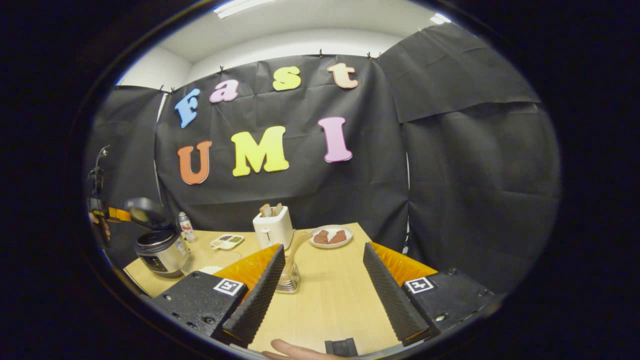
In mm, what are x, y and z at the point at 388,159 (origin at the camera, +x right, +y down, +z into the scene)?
(427, -167, 943)

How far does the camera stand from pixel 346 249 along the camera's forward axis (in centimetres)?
58.2

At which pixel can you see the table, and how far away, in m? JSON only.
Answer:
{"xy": [330, 295], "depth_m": 0.337}

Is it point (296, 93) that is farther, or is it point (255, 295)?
point (296, 93)

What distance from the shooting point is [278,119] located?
0.908 metres

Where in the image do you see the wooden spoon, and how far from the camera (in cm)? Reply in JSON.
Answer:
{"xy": [296, 247], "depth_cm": 38.8}

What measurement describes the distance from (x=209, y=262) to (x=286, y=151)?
782 millimetres

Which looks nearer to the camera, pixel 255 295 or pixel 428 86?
pixel 255 295

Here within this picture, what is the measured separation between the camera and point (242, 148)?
0.883 meters

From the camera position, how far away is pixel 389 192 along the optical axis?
96.8cm

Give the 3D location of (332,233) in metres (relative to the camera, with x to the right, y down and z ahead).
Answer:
(0.056, 0.267, 0.726)

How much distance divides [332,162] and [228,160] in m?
0.644

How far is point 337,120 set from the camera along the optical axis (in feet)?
2.999

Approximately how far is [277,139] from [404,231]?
111.0 centimetres

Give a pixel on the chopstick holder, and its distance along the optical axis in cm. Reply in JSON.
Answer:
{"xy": [289, 282], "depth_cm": 35.1}

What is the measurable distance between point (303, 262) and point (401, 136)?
0.979 m

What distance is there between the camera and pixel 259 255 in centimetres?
11.9

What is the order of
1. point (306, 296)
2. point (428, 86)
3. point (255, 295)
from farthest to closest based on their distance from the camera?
point (428, 86)
point (306, 296)
point (255, 295)

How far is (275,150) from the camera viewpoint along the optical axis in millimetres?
914

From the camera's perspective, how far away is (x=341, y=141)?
3.036 feet
